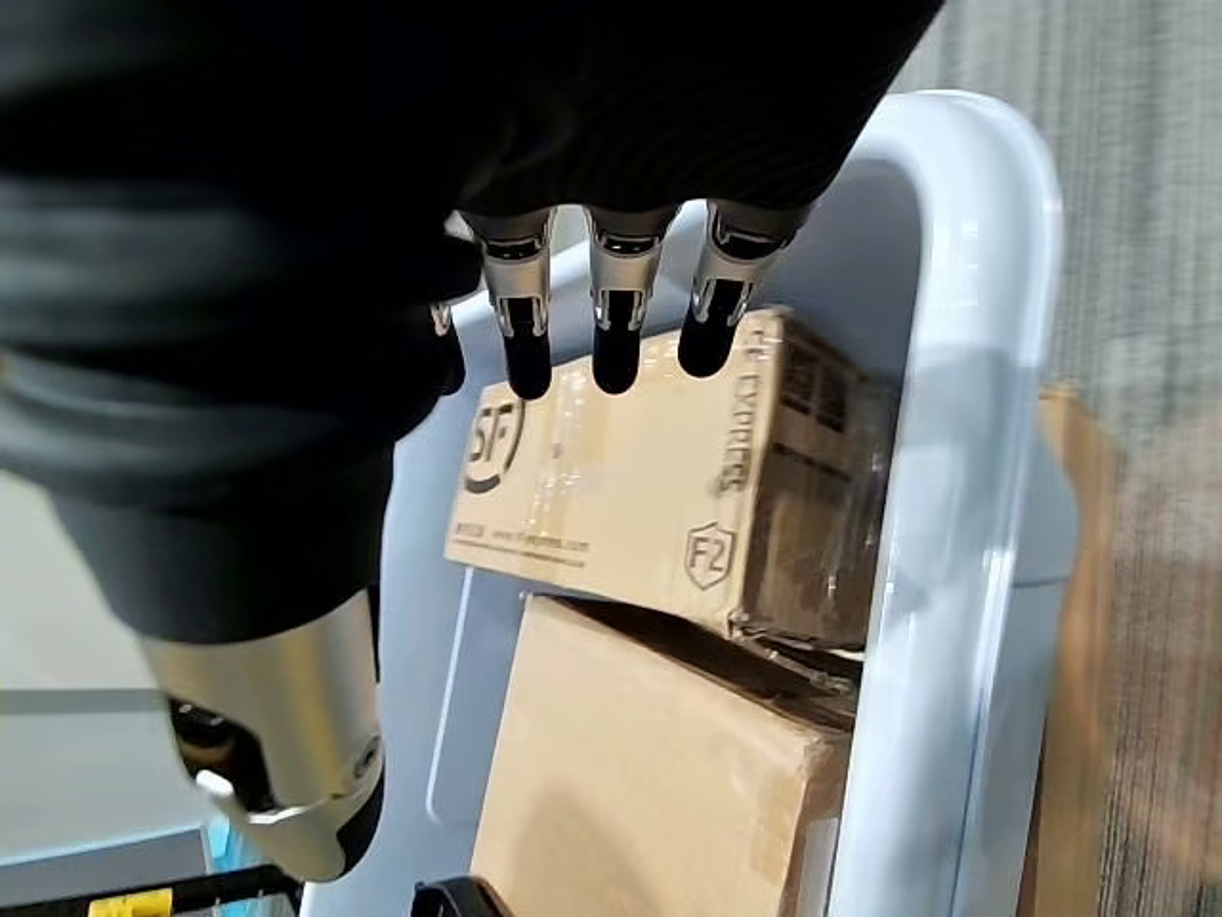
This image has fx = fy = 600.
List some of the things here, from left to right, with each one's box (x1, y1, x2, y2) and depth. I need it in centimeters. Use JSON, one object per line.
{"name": "light blue plastic bin", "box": [306, 94, 1075, 917], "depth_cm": 14.5}
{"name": "cardboard box", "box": [447, 309, 892, 646], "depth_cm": 23.5}
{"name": "cardboard box", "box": [472, 596, 850, 917], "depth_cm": 29.5}
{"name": "cardboard box", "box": [1018, 388, 1119, 917], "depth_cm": 34.6}

